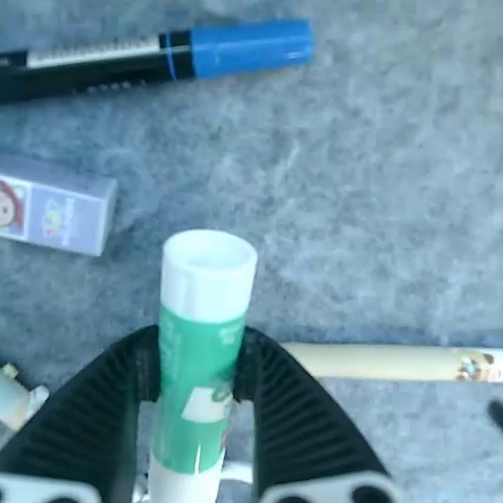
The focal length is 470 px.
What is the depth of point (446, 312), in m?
0.143
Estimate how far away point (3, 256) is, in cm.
13.4
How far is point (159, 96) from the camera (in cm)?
11.2
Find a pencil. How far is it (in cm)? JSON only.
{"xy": [377, 365], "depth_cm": 14.6}
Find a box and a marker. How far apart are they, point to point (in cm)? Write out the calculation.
Box: pixel (30, 203), depth ≈ 11.1 cm
Marker: pixel (134, 58), depth ≈ 10.1 cm
Gap in the image plane ≈ 4.0 cm
Depth gap = 11.1 - 10.1 = 1.0 cm
Straight-line distance = √(gap in the image plane² + depth gap²) = √(4.0² + 1.0²) = 4.1 cm
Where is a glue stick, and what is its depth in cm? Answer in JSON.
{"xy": [200, 336], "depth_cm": 10.9}
